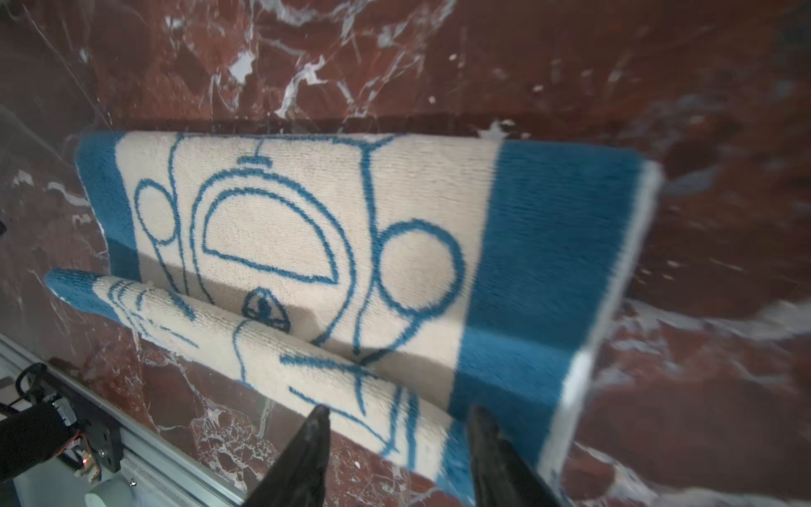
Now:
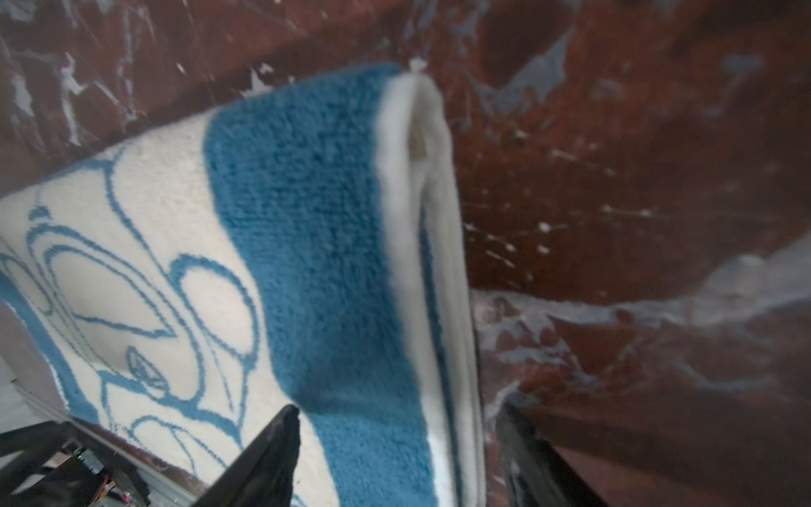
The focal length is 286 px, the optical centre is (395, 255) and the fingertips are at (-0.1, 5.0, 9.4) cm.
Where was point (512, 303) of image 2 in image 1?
[634, 308]
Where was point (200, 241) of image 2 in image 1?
[447, 214]
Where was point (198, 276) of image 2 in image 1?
[415, 238]
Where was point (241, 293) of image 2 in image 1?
[455, 256]
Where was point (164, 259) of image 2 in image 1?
[390, 219]
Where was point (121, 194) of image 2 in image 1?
[380, 166]
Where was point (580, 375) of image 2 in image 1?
[668, 364]
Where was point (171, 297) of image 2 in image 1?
[359, 250]
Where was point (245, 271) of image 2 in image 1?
[476, 242]
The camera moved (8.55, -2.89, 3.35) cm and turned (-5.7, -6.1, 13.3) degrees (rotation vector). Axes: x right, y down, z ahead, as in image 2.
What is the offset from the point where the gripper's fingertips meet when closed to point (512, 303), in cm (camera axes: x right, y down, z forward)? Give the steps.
Match in image 1: (634, 308)
Lens distortion: small
Corrected for the turn = (634, 308) rotated by (5.7, 6.1, -13.3) degrees = (693, 218)
Shift in x = 693 - 512 = 181 px
Pixels from centre = 693 - 395 = 298 px
Depth = (focal length * move right - pixels from centre * move ahead) / shift = (286 * 8.55 - 298 * 3.35) / 181 = (2445.3 - 998.3) / 181 = 1447 / 181 = 8.0 cm
Right of the camera = (x - centre x) * depth / focal length = (512 - 395) * 8.0 / 286 = 3.3 cm
Down from the camera = (y - centre y) * depth / focal length = (303 - 255) * 8.0 / 286 = 1.3 cm
From the fingertips = (right, down, depth) - fingertips = (3.3, 1.3, 8.0) - (-0.1, 5.0, 9.4) = (3.4, -3.7, -1.4) cm
If I closed now, would that point be between the fingertips? no
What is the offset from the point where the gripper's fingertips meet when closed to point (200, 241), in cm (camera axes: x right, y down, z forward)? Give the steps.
Match in image 1: (447, 214)
Lens distortion: small
Corrected for the turn = (447, 214) rotated by (5.7, 6.1, -13.3) degrees = (466, 168)
Shift in x = 466 - 200 = 266 px
Pixels from centre = 466 - 395 = 71 px
Depth = (focal length * move right - pixels from centre * move ahead) / shift = (286 * 8.55 - 71 * 3.35) / 266 = (2445.3 - 237.85) / 266 = 2207.45 / 266 = 8.3 cm
Right of the camera = (x - centre x) * depth / focal length = (200 - 395) * 8.3 / 286 = -5.7 cm
Down from the camera = (y - centre y) * depth / focal length = (241 - 255) * 8.3 / 286 = -0.4 cm
From the fingertips = (right, down, depth) - fingertips = (-5.7, -0.4, 8.3) - (-0.1, 5.0, 9.4) = (-5.6, -5.4, -1.1) cm
If I closed now, would that point be between the fingertips? no
